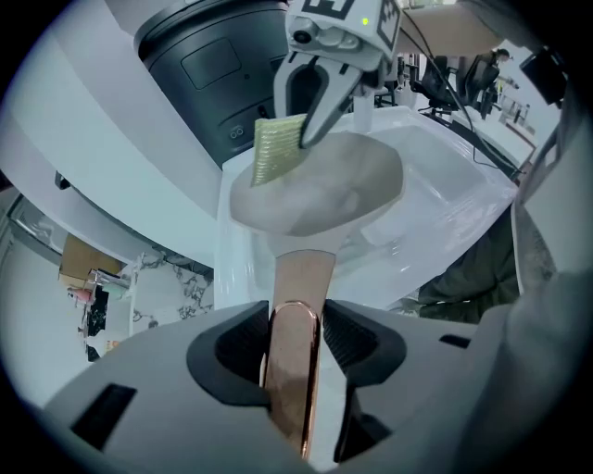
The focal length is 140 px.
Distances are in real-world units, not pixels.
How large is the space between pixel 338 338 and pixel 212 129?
2.024 feet

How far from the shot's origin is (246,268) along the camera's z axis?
215 mm

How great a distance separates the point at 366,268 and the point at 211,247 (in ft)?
1.43

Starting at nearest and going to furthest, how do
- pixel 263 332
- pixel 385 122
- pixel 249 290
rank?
pixel 263 332, pixel 249 290, pixel 385 122

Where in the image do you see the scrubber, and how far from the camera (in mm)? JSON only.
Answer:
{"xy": [275, 148], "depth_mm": 127}

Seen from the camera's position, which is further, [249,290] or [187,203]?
[187,203]

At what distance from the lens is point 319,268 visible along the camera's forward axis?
0.402 ft

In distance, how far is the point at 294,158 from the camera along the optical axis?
0.16 m

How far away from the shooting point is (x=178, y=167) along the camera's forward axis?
0.23m

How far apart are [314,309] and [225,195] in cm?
31.3

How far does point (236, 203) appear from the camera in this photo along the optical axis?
240mm

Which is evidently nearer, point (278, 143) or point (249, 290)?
point (278, 143)

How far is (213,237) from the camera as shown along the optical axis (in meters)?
0.37

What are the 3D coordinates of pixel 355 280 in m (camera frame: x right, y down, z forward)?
(0.080, 0.064, 0.176)

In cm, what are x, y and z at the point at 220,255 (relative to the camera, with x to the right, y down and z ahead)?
(-13.4, 3.8, 23.0)

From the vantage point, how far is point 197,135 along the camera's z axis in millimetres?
373

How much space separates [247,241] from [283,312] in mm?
162

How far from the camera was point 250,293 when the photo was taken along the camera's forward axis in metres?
0.20
